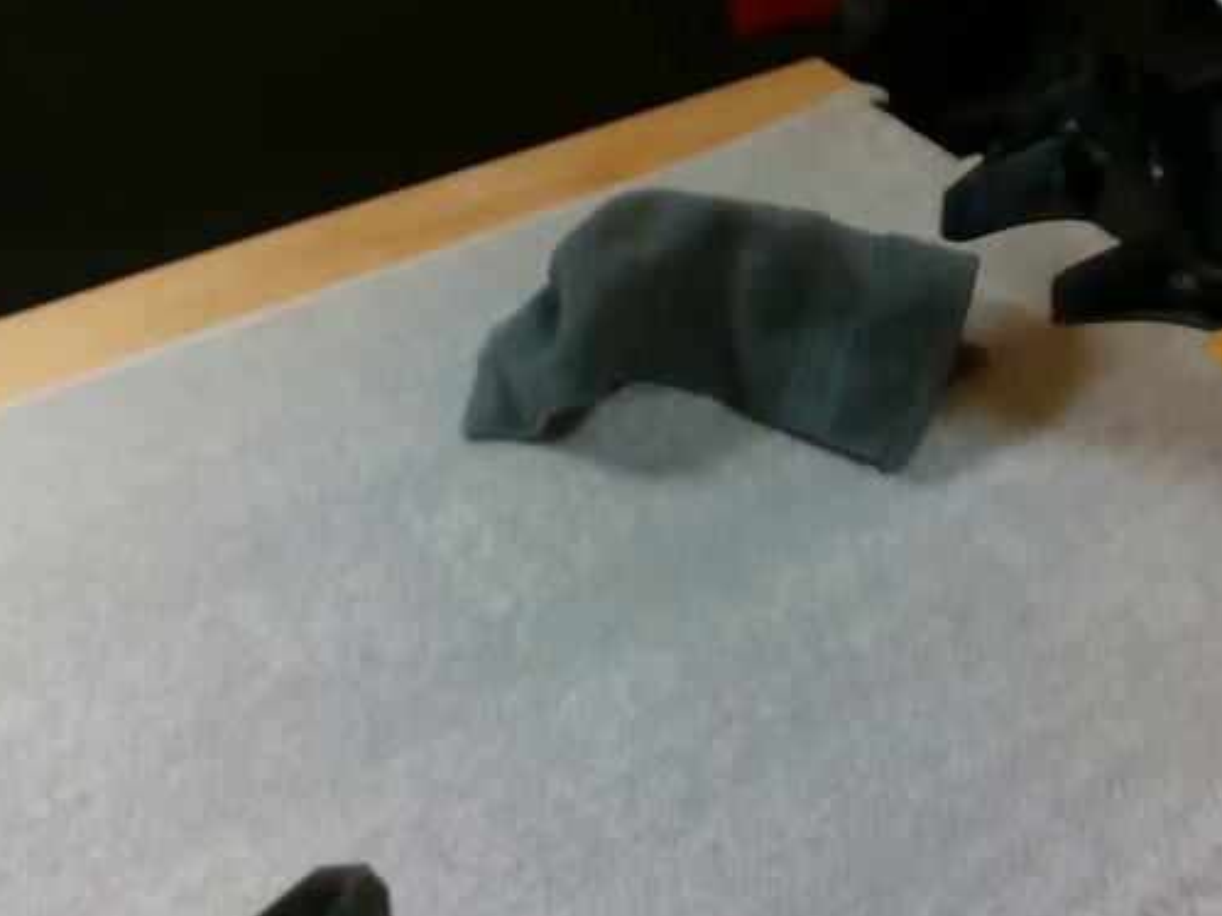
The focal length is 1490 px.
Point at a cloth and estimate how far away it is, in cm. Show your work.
Location: (814, 324)
Edges: (521, 310), (958, 344)
Apparent span = √((958 − 521)² + (344 − 310)²) = 438 px
True span ≈ 19.0 cm
Distance = focal length × true span ÷ apparent span = 1490 × 19.0 ÷ 438 = 64.6 cm
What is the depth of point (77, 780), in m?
0.49
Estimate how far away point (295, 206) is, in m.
0.84
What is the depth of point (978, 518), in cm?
62.4
